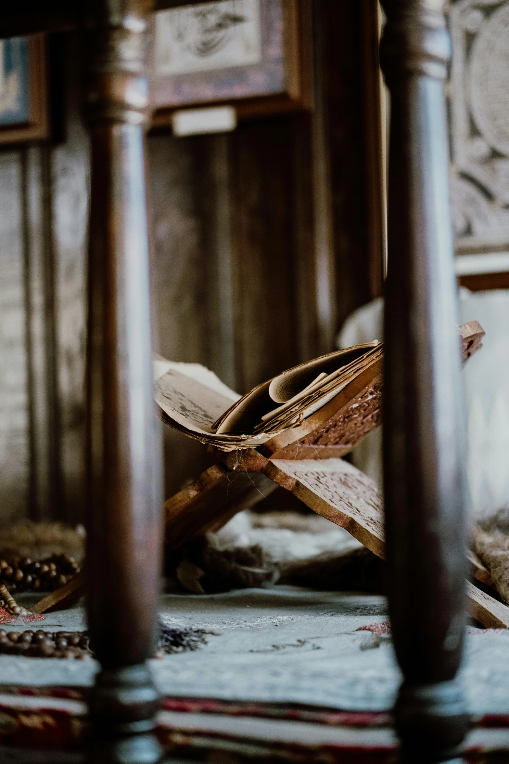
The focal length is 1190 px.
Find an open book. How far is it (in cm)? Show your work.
Position in the image: (265, 400)
Endpoints: (162, 414), (380, 373)
Size in pixels = √((380 − 162)² + (414 − 373)²) = 222 px
True size ≈ 26.0 cm
Depth = focal length × true size / size in pixels = 1190 × 26.0 / 222 = 139.4 cm
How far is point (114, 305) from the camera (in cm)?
103.2
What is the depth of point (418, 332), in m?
1.004
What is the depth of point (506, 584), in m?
1.382
